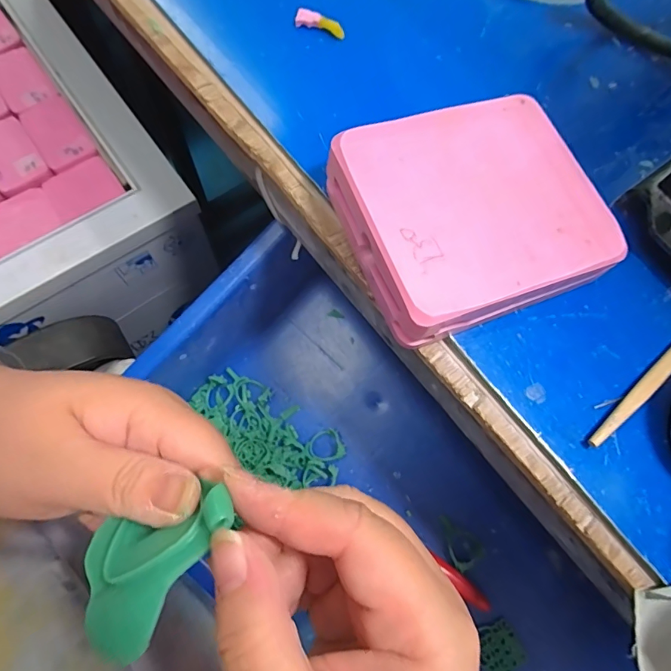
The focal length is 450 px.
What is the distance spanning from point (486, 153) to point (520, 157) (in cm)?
1.5

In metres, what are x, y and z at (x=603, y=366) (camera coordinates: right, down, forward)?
(0.111, 0.013, 0.185)

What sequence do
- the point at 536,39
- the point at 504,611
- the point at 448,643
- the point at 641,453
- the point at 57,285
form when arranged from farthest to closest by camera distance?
the point at 57,285, the point at 504,611, the point at 536,39, the point at 641,453, the point at 448,643

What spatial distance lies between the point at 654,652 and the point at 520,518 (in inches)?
5.80

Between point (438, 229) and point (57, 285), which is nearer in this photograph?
point (438, 229)

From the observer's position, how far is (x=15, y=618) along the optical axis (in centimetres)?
16.3

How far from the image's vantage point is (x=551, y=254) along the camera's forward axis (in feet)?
0.554

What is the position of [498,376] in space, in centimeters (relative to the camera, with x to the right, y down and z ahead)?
(6.6, 1.7, 18.2)

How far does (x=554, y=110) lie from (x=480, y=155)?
8.2 centimetres

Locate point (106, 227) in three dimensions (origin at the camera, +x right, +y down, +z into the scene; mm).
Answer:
(-184, -87, 359)

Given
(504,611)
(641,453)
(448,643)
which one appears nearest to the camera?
(448,643)

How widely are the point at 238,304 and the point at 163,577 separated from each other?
0.602 feet

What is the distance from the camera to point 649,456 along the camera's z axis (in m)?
0.174

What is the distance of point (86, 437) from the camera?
5.69 inches

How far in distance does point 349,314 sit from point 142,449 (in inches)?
7.95

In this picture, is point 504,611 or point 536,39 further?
point 504,611

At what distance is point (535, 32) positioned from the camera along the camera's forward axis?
242 millimetres

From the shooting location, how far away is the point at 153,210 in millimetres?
368

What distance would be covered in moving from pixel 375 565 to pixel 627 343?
0.144 m

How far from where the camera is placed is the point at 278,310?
332 millimetres

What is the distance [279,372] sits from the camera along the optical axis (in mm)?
336

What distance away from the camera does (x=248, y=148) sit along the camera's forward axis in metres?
0.215
